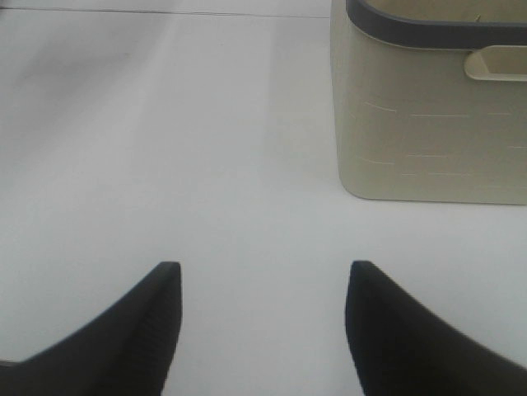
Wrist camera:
Q1. As viewed from the wrist camera, by how much is the beige basket at (427, 106) above or below the gripper's line? Tell me briefly.
A1. It's 1.3 cm up.

Q2. Can you confirm the beige basket at (427, 106) lies to the right of the end effector?
A2. Yes.

Q3. Report the distance the beige basket at (427, 106) lies ahead of the fingertips along the gripper's heading. Tell me briefly.
A3. 21.7 cm from the fingertips.

